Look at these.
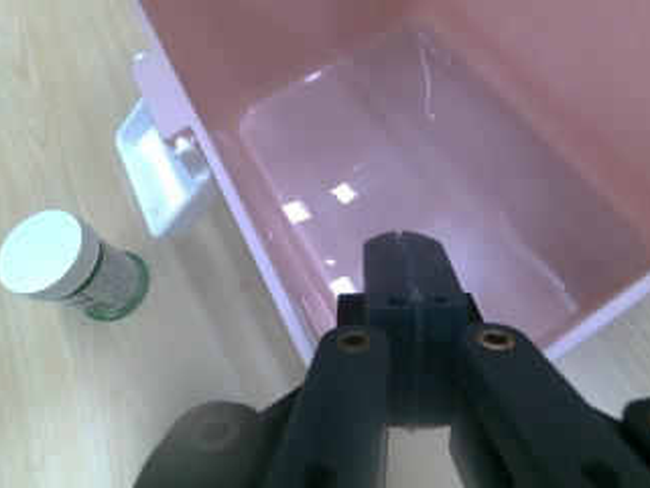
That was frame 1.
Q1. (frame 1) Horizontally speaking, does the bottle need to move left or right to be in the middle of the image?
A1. right

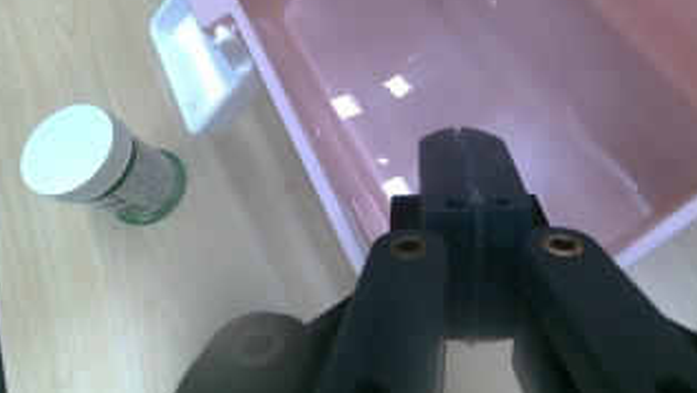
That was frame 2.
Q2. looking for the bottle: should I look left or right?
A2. left

